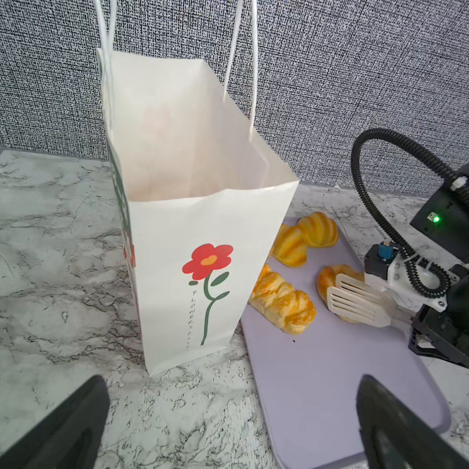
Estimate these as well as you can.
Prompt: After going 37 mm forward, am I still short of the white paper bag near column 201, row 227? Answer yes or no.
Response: Yes.

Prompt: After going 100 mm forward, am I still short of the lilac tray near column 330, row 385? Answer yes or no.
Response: Yes.

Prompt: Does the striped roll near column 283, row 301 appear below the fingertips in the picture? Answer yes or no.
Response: No.

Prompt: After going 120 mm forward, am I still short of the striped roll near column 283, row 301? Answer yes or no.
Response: Yes.

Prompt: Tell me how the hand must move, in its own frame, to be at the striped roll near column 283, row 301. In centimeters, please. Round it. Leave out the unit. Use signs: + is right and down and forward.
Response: [+8, +15, +23]

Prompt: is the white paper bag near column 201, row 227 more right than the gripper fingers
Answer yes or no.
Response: No.

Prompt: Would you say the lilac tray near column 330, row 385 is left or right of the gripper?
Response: right

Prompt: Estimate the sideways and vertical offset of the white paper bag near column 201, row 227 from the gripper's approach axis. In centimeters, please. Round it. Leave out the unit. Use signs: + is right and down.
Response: [-2, -2]

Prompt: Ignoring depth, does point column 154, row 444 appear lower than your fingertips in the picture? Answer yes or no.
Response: Yes.

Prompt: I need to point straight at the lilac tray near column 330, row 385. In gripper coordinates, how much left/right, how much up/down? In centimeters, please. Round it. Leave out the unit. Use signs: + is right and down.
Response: [+14, +24]

